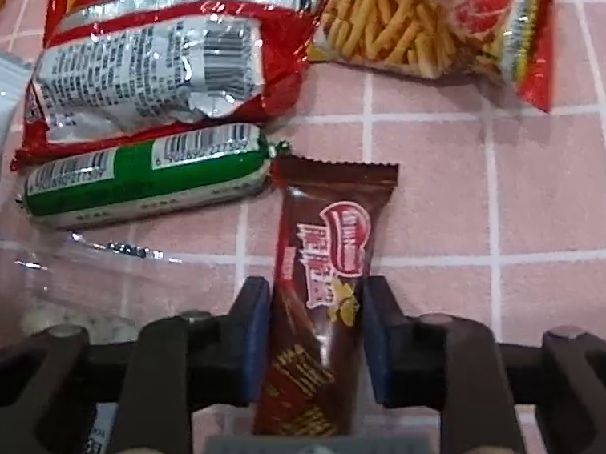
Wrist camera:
From the camera's view, to reach the brown packet at pixel (x=333, y=204), which way must the green packet at pixel (x=212, y=164) travel horizontally?
right
Is the green packet at pixel (x=212, y=164) thinner than 0.4 inches across? (Y/N)
N
